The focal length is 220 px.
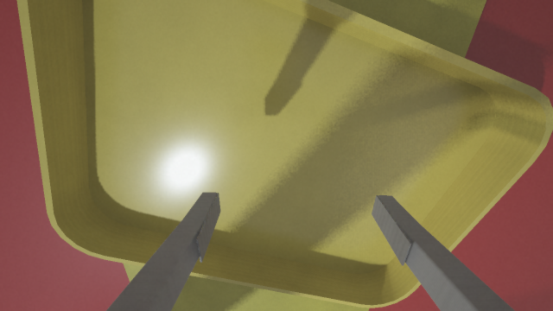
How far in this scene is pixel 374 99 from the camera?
0.451 ft

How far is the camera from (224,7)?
0.115 meters

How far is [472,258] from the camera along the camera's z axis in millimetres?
210

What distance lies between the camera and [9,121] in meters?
0.142

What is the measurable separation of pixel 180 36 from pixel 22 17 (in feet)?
0.201

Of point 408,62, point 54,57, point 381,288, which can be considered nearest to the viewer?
point 54,57

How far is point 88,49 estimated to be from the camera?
122 millimetres

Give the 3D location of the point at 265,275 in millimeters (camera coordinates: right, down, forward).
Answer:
(-9, 98, 177)

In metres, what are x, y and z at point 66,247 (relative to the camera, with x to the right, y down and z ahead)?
(-0.185, 0.081, 0.191)

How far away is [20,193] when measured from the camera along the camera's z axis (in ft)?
0.545

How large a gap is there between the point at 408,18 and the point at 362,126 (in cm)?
6.4

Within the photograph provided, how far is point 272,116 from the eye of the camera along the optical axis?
0.461 feet

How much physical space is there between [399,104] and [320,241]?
0.126m

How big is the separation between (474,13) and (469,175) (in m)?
0.104

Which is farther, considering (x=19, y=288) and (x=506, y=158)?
(x=19, y=288)

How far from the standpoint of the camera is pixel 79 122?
0.438ft

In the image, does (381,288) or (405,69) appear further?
(381,288)
